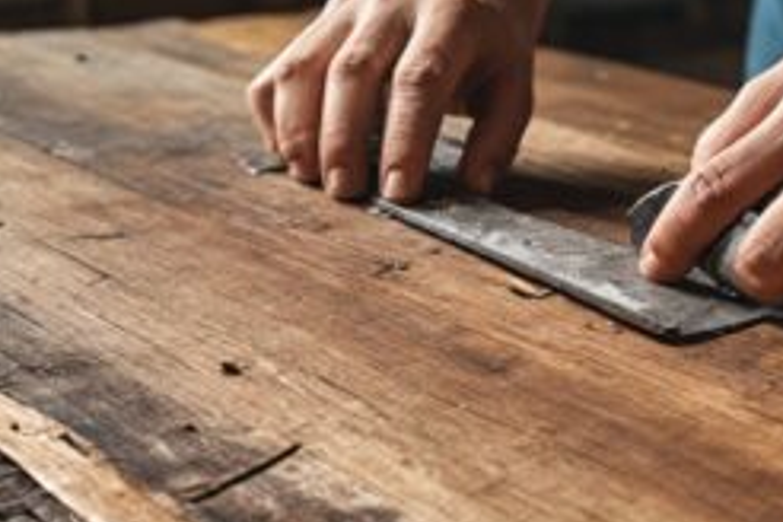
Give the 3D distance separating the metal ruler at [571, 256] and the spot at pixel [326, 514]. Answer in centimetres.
~22.4 cm.
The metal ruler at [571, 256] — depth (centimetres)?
~89.5 cm.
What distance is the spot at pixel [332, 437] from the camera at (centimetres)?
~74.3 cm.
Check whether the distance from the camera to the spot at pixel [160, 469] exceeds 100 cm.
No.
